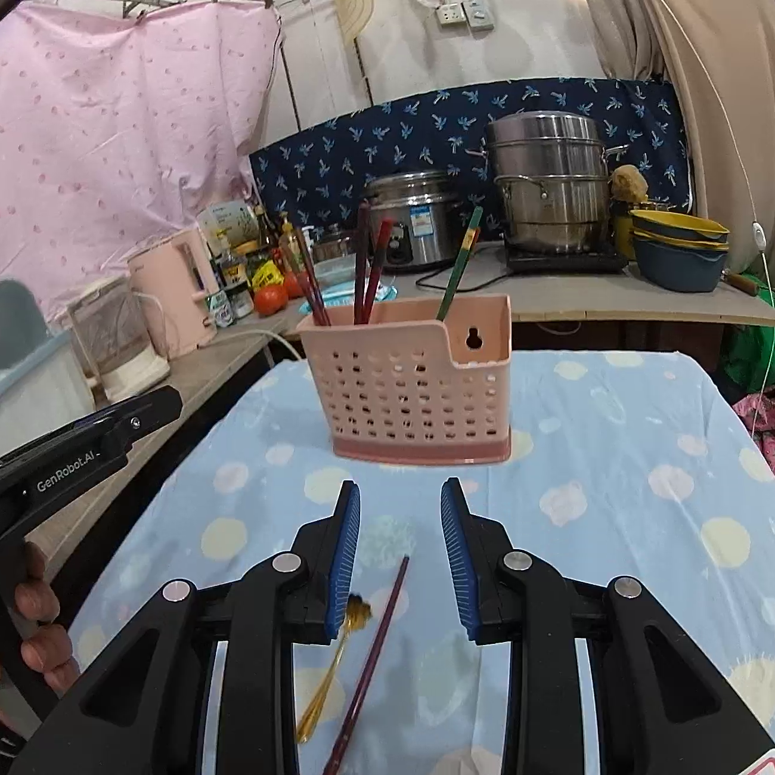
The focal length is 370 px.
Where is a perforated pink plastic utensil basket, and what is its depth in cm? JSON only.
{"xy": [415, 388], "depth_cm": 31.5}
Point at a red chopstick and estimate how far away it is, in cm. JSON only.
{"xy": [385, 224], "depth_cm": 24.1}
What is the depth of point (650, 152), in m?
0.682
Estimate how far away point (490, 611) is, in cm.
6.5
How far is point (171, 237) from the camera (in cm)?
58.0
